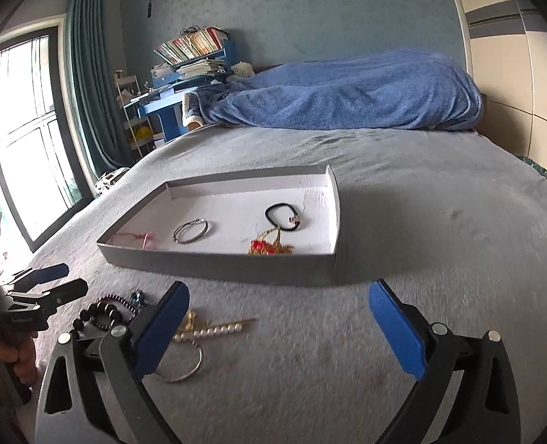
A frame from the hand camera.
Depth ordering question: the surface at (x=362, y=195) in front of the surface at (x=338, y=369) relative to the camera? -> No.
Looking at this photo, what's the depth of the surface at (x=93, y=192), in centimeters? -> 158
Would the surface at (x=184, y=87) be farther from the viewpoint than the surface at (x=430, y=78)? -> Yes.
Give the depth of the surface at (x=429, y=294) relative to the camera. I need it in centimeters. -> 15
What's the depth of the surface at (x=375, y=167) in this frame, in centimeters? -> 39
